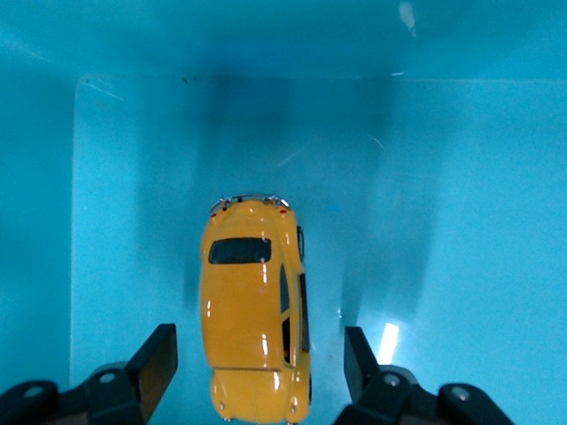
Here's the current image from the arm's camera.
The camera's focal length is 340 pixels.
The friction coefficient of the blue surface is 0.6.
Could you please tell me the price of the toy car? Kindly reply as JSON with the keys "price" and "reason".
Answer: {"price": null, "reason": "The price can't be told from the photo."}
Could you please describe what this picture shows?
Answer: A yellow toy car sits on a blue surface with blue walls around it, with two black gripper jaws at the bottom edge of the view.
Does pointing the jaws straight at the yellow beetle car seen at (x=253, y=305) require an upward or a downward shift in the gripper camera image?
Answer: up
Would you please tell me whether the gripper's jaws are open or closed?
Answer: The gripper's jaws are open, with a gap between them.
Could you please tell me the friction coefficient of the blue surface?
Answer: The friction coefficient of the blue surface is 0.6.
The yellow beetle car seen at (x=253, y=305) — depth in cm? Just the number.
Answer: 14
